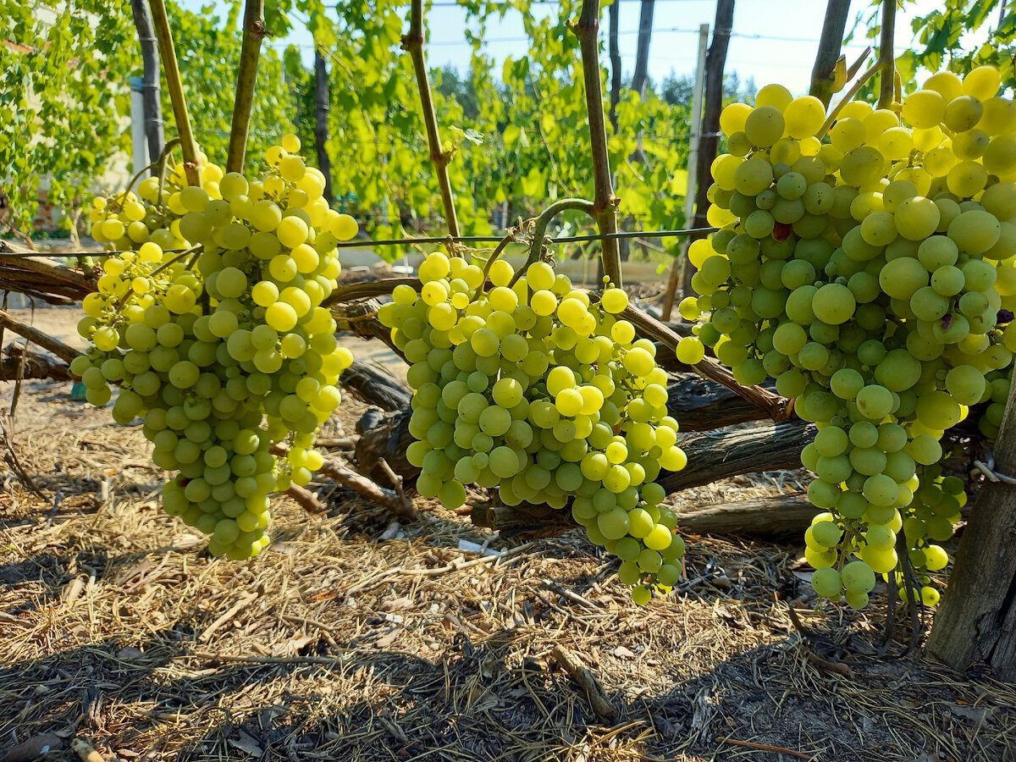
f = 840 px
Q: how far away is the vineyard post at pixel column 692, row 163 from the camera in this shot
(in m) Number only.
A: 2.45
